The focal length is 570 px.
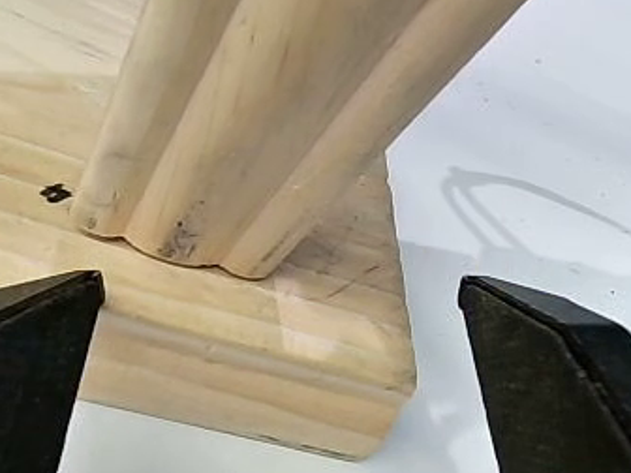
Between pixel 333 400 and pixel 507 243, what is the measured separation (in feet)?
0.395

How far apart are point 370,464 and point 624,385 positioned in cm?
7.0

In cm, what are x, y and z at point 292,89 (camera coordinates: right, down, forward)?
(-0.4, -2.3, 8.7)

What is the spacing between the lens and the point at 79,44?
0.529 ft

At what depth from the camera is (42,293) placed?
82 mm

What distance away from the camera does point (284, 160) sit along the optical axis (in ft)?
0.319

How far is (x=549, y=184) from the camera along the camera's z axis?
0.257 meters

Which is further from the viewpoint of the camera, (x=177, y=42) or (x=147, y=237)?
(x=147, y=237)

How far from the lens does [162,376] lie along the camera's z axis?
0.111 meters

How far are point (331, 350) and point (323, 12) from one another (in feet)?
0.207

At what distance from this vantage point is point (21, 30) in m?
0.155

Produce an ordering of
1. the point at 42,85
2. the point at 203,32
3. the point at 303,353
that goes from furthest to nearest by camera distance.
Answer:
1. the point at 42,85
2. the point at 303,353
3. the point at 203,32

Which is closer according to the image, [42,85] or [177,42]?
[177,42]

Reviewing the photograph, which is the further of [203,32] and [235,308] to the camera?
[235,308]

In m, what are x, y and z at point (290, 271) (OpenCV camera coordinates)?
(-0.006, 0.008, 0.125)

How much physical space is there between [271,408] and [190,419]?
0.017 metres

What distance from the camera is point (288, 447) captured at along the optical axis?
119 mm

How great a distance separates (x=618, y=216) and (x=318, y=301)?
7.55 inches

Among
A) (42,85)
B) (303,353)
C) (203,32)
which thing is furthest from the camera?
(42,85)

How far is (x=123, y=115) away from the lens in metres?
0.097

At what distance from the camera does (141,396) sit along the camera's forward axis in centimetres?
11.4

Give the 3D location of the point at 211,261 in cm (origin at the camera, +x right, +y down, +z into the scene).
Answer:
(-2.2, 0.5, 11.7)

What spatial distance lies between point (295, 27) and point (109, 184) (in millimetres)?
48
